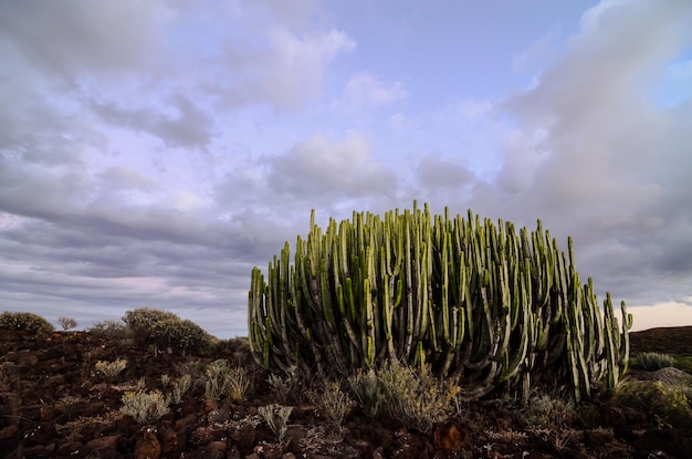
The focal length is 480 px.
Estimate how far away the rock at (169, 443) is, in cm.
518.0
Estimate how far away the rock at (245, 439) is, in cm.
524.6
